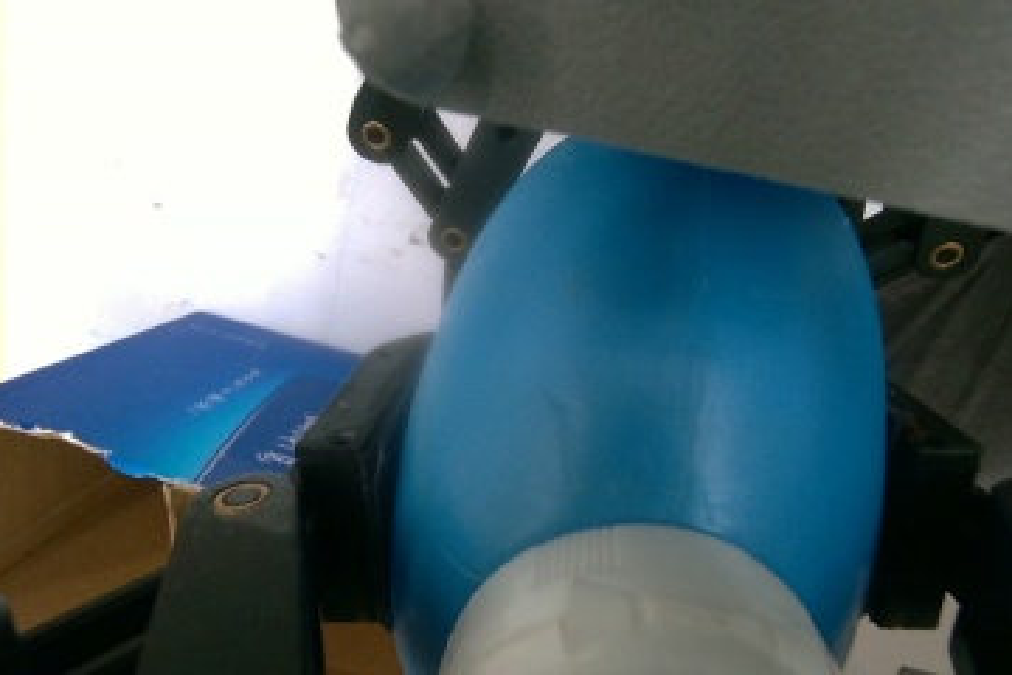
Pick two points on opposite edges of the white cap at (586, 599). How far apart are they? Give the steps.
Real span ≈ 3.2 cm
Endpoints: (473, 599), (796, 599)
Span in pixels = 796 - 473 = 323 px
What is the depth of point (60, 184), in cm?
36.2
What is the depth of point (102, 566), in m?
0.30
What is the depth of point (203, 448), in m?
0.24
